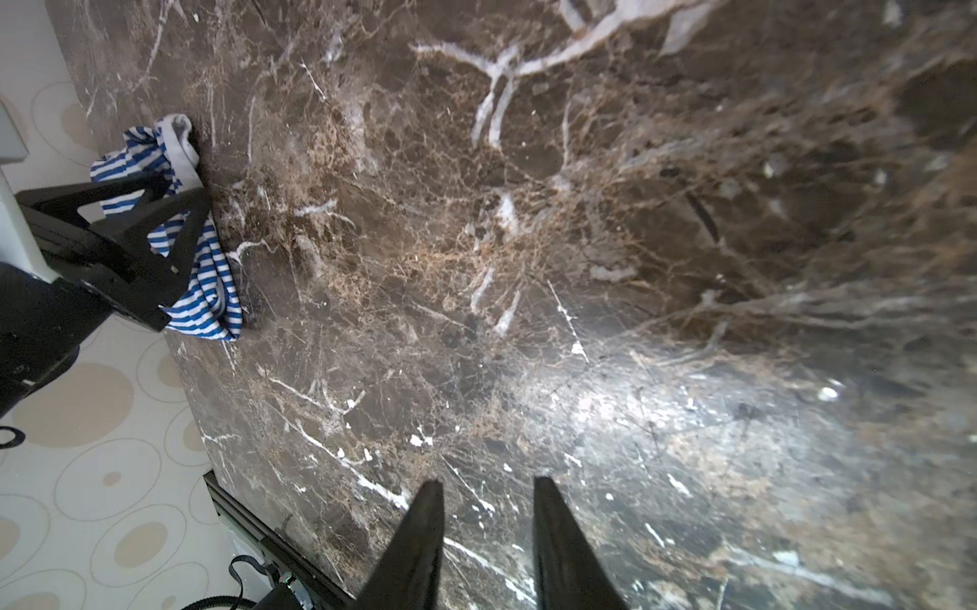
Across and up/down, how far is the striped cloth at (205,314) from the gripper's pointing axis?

It's 25.1cm to the left and 5.5cm down.

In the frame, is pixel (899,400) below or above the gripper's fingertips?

In the frame, pixel (899,400) is above the gripper's fingertips.

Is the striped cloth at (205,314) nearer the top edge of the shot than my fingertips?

Yes.

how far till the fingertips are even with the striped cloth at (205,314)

Roughly 20.1cm ahead of the tips.

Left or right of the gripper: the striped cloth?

Easy: left.

